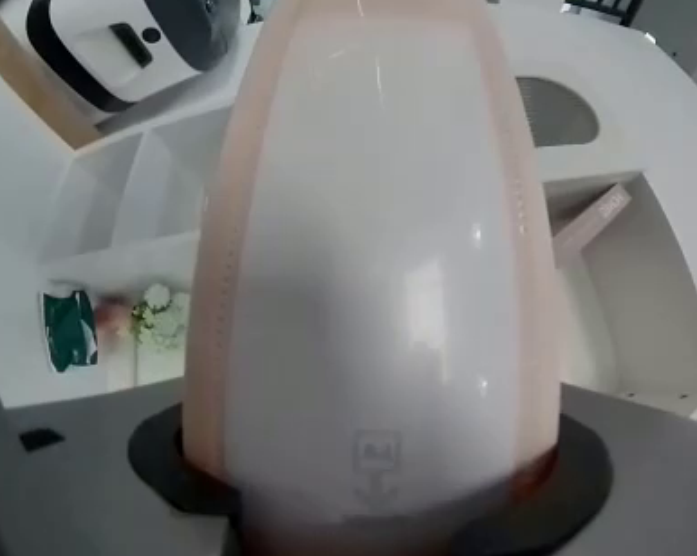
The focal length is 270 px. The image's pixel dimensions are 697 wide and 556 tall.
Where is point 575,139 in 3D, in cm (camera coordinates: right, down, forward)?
(35.9, -20.8, 31.5)

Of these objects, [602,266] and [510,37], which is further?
[510,37]

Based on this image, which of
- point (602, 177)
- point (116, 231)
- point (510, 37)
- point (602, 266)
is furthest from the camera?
point (510, 37)

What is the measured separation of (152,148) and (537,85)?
72.5cm

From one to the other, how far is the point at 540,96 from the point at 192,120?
63.0 cm

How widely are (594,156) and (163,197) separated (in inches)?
29.12

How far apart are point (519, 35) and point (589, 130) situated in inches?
36.21

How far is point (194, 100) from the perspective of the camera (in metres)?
0.709

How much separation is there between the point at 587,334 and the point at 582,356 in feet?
0.147

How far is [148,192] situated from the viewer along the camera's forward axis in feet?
1.374

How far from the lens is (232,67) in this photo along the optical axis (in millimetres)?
749

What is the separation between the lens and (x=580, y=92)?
321 mm

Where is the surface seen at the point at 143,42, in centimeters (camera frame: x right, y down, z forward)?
(-55.7, -58.7, 46.4)

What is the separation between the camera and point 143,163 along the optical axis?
15.85 inches

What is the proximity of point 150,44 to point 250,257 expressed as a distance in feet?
2.879

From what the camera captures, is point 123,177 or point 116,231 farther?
point 123,177

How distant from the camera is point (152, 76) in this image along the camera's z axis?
584 millimetres

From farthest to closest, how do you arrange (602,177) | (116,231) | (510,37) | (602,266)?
1. (510,37)
2. (602,266)
3. (116,231)
4. (602,177)

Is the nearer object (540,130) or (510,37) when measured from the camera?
(540,130)

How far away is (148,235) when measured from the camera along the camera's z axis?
0.414 m

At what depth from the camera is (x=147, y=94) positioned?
0.641 meters

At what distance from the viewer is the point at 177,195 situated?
0.497 meters

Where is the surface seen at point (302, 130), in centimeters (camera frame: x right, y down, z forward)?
(-1.6, -4.8, 8.1)
